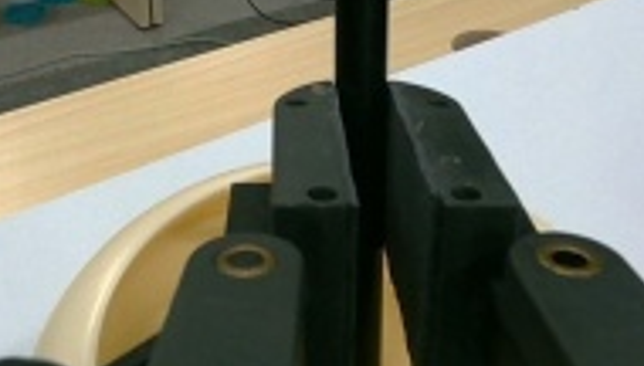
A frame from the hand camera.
Need to know if the surface at (181, 181) is further from the camera than the surface at (110, 8). (yes/no)

No.

Order the surface at (35, 110) and the surface at (18, 286) by distance to the camera: which is closest?

surface at (18, 286)

Check: the surface at (147, 276) nearer than 20 cm to camera? (yes/no)

Yes.

What's the 3D distance the surface at (18, 286) to the surface at (147, 276), in centimetres? Just the number.

13.2

distance from the surface at (289, 333) to the surface at (110, 8), in centimetres? Just the number.

185.7

Let me know the depth of the surface at (289, 333). Answer in centimetres. Just the number.

6.3

Give me the range from the camera to the surface at (242, 32). Answer in centimetres. Just the number.

169.7

